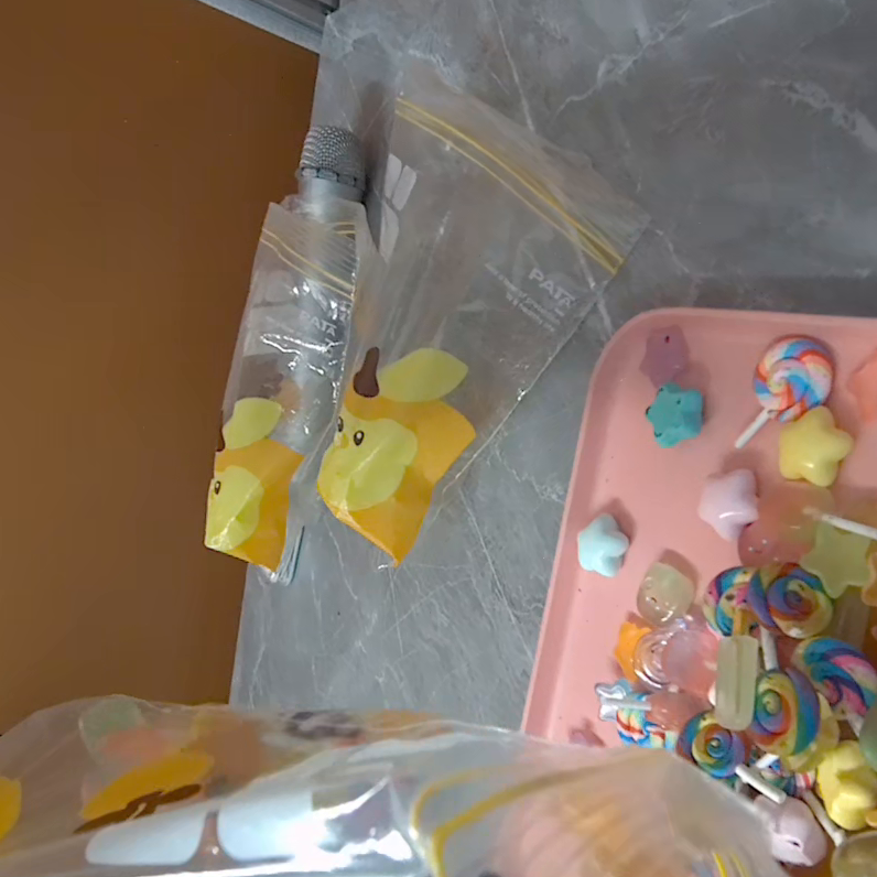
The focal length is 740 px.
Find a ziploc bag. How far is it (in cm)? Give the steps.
Position in the image: (507, 231)
Edges: (319, 492), (533, 135)
Span in the image = sqrt((533 - 319)^2 + (492 - 135)^2) = 416 px
True span ≈ 19.4 cm
Depth = focal length * true span / span in the image = 740 * 19.4 / 416 = 34.5 cm
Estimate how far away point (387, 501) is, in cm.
38.6
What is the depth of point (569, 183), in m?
0.333
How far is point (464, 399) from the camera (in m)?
0.366
